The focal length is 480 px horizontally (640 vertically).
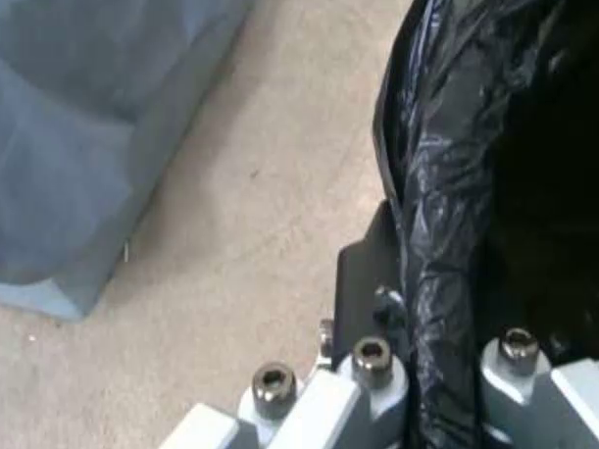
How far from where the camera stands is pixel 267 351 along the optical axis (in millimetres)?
515

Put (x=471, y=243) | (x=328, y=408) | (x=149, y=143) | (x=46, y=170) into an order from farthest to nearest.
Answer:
(x=149, y=143)
(x=46, y=170)
(x=471, y=243)
(x=328, y=408)

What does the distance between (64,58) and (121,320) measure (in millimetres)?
234

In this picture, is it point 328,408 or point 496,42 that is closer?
point 328,408

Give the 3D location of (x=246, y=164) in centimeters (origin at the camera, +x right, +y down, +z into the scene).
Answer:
(-6.9, -6.1, 66.8)

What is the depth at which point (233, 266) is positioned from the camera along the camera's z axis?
22.98 inches

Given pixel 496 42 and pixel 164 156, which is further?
pixel 164 156

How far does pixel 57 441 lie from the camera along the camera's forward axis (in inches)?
20.31

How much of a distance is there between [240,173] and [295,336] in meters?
0.22

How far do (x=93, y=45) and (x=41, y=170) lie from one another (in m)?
0.10

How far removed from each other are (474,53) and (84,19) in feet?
1.44

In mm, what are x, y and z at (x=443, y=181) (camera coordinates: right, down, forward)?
(34, -8, 112)

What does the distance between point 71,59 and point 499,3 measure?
426 mm

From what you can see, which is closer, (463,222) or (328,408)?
(328,408)

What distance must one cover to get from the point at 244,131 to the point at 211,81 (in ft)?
0.40

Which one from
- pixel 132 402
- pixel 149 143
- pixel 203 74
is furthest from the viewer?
pixel 203 74

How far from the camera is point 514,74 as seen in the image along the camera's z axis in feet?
0.38

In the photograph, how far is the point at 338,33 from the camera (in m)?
0.78

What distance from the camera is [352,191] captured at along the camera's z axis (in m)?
0.60

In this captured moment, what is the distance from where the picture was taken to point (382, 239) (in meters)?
0.14

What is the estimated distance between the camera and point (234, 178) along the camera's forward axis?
65.9cm

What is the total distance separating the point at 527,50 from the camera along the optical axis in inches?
4.68

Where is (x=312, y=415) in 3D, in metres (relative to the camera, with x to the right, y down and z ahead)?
(0.002, 0.025, 0.082)
